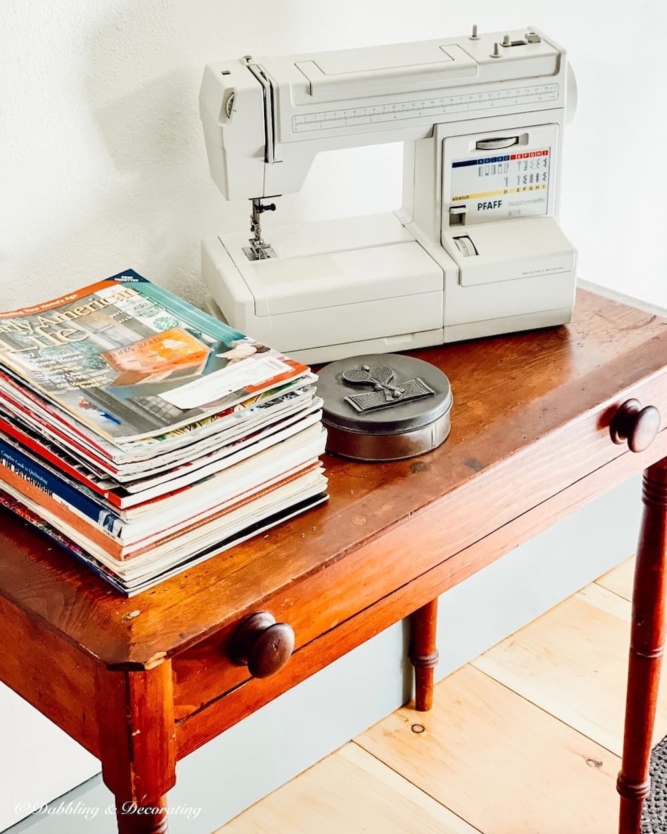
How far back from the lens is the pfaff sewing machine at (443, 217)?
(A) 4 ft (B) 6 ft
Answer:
(B) 6 ft
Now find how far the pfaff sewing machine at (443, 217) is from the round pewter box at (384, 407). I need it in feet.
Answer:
1 ft
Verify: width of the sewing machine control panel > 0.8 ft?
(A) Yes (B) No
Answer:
(B) No
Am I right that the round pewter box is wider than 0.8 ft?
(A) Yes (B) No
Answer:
(B) No
